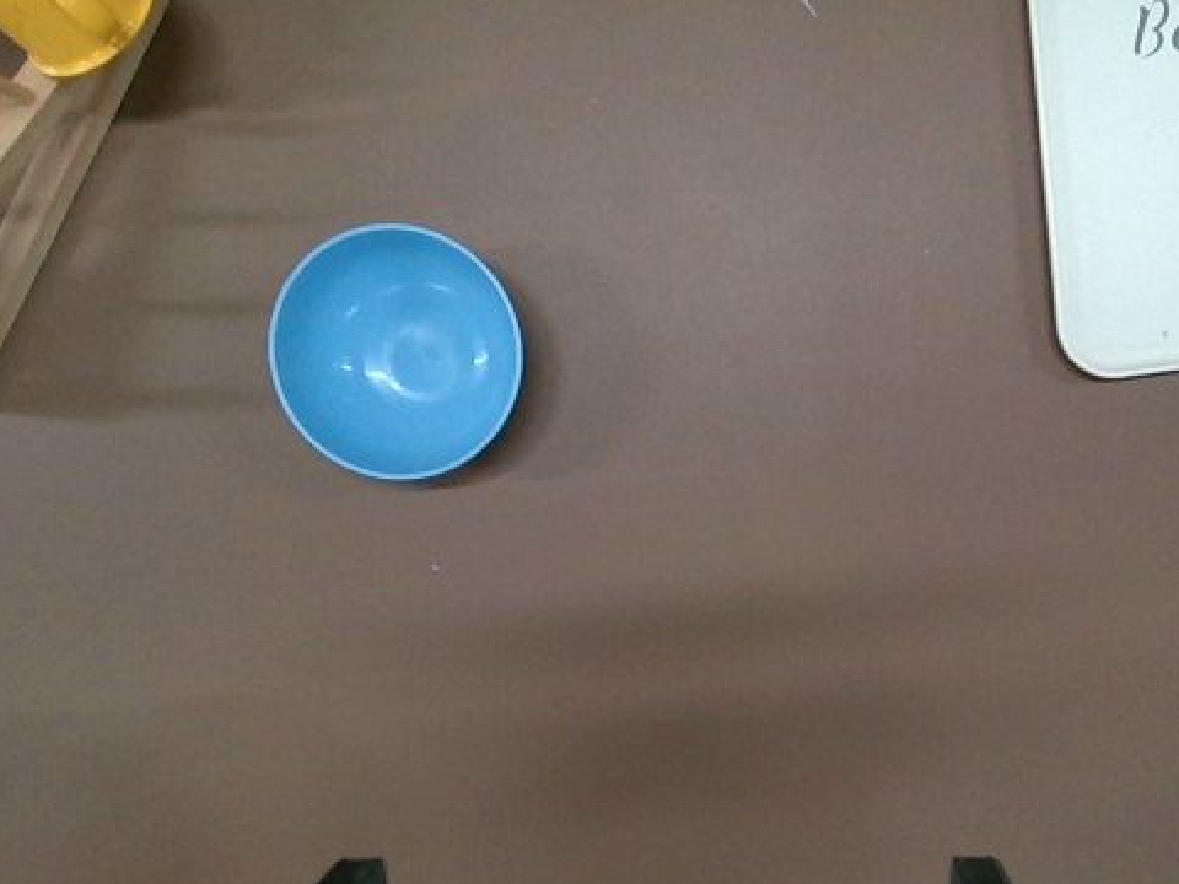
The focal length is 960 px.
(1) To centre the blue bowl at (394, 330) by trimming the frame, which side should I trim, left or right?
A: left
B: right
Solution: B: right
(2) If you cut the photo in half but wanted to keep the blue bowl at (394, 330), which half would you keep, left or right?
A: left
B: right
Solution: A: left
